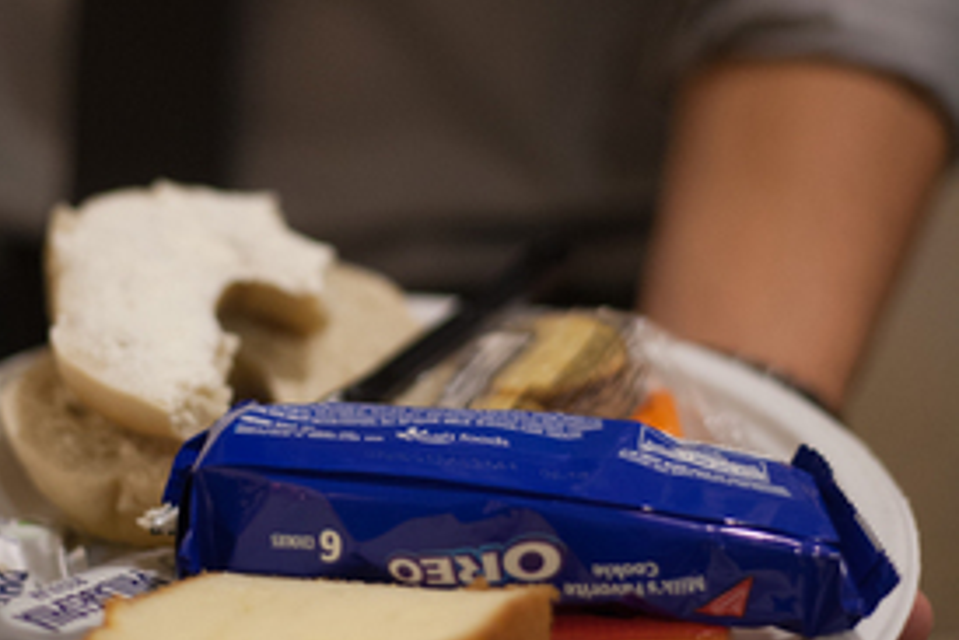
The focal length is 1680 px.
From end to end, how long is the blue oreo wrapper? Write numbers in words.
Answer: sixteen centimetres
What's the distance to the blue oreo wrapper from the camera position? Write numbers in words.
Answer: thirty-seven centimetres
